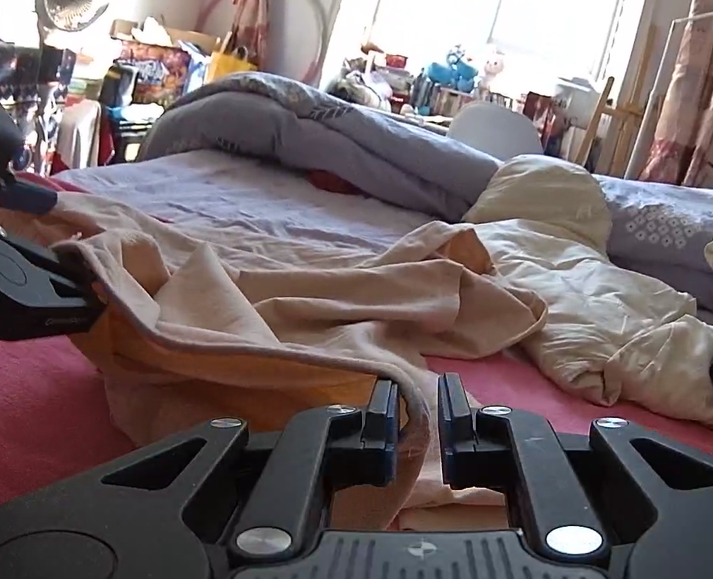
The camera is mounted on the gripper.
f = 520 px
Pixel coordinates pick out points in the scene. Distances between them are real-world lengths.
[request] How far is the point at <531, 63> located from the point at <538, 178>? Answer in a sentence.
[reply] The straight-line distance between the point at <531, 63> and the point at <538, 178> is 89.1 inches.
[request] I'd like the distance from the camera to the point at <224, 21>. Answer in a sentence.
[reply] The photo places the point at <224, 21> at a depth of 95.0 inches.
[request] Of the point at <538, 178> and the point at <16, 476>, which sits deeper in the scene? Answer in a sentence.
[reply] Between the point at <538, 178> and the point at <16, 476>, the one lying at greater depth is the point at <538, 178>.
